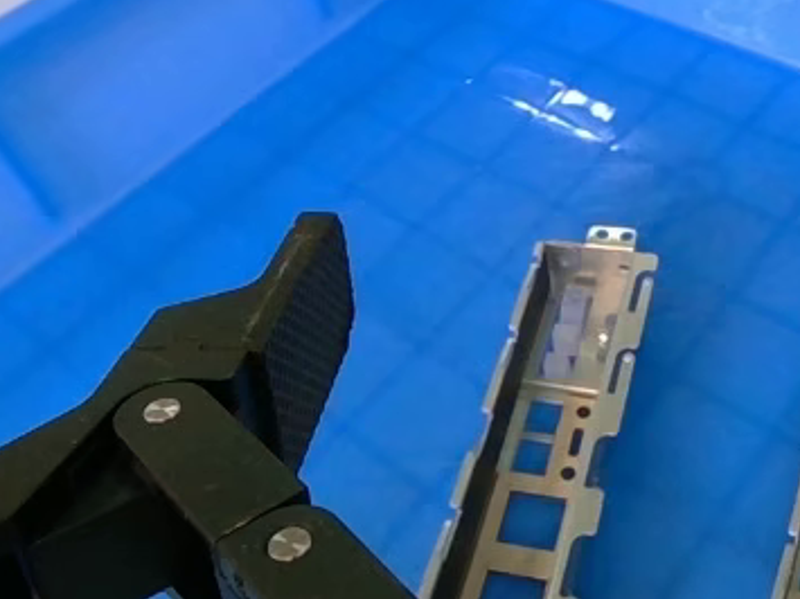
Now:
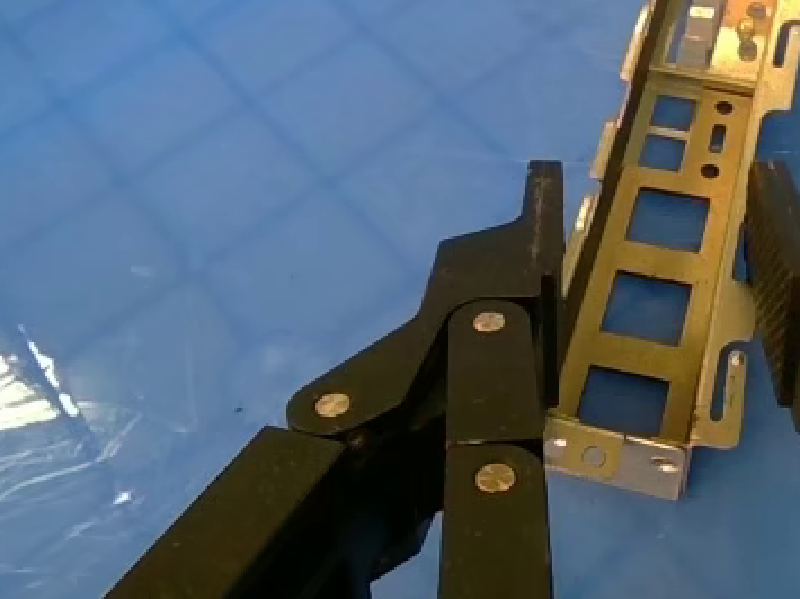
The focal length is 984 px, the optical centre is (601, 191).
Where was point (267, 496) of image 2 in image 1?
on the gripper
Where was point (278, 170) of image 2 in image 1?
hidden
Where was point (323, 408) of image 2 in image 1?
on the gripper
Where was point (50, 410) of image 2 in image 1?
out of view
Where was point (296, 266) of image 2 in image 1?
out of view
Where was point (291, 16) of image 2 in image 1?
hidden
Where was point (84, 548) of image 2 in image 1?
out of view
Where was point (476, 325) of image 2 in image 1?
on the gripper
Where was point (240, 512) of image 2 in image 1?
on the gripper
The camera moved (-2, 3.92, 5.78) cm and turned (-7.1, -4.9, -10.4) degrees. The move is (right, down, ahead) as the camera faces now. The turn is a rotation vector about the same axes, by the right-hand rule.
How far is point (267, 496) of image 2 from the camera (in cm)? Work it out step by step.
In image 1: it moves with the camera, so can't triangulate
Depth by eye ~ 9.2 cm
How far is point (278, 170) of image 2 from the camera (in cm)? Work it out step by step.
In image 1: hidden, so can't triangulate
Depth by eye ~ 21.7 cm
